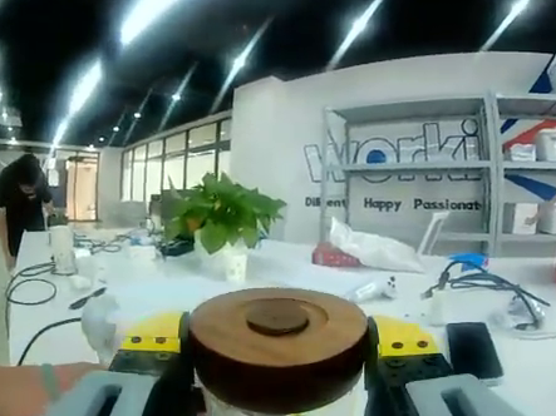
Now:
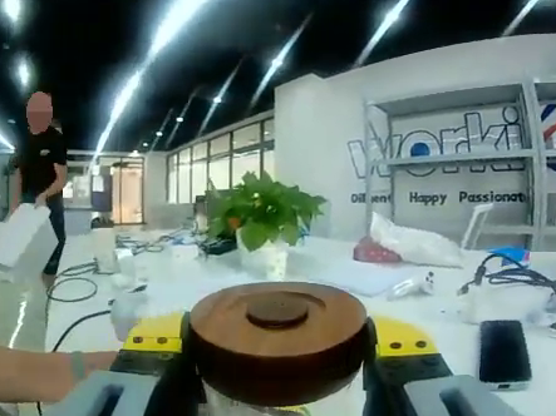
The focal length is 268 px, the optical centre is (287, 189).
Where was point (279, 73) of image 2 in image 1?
[240, 74]
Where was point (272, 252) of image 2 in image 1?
[232, 255]
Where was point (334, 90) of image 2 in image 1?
[293, 94]
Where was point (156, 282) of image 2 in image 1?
[115, 284]
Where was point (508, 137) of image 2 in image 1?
[466, 147]
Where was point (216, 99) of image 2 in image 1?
[175, 97]
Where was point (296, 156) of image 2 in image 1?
[253, 157]
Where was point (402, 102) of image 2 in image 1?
[361, 109]
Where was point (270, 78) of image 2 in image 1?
[232, 78]
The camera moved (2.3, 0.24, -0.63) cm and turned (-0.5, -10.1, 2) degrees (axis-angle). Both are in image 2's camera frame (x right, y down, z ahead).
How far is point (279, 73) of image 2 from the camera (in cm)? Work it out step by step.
Match in image 1: (240, 74)
Lens distortion: too large to triangulate
Depth: about 373.6 cm
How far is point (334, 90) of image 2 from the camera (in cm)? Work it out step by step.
Match in image 1: (293, 94)
Lens distortion: too large to triangulate
Depth: about 330.3 cm
